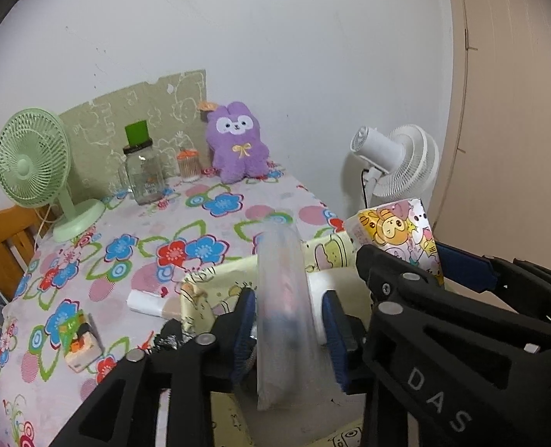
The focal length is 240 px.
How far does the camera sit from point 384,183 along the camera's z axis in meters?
0.701

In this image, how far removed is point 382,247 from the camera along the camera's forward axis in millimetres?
113

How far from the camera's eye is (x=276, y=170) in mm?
606

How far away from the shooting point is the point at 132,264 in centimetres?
33.7

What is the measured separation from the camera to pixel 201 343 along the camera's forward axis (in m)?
0.072

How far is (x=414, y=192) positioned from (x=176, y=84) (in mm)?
727

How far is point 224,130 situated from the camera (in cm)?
53.6

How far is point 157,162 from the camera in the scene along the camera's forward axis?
1.606ft

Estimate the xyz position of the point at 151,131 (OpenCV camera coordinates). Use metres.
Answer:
(-0.337, -0.251, 0.549)

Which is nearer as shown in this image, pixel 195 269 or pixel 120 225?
pixel 195 269

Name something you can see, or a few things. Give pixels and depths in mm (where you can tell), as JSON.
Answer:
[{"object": "green desk fan", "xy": [32, 169]}, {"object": "yellow cartoon fabric bin", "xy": [206, 288], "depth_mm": 183}, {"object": "clear plastic pouch", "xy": [282, 311]}, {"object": "toothpick jar", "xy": [189, 165], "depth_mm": 561}, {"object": "purple plush bunny", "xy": [237, 143], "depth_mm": 536}, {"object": "floral tablecloth", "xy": [206, 211], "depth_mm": 455}]

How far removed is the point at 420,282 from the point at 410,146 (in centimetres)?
71.0

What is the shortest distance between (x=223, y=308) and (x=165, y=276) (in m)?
0.160

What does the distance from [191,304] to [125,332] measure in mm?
167

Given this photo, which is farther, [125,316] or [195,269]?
[195,269]

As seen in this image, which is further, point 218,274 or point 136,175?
point 136,175

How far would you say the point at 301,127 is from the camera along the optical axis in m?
0.706

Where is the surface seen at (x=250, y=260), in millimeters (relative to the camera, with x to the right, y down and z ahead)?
(-20, 30, 192)
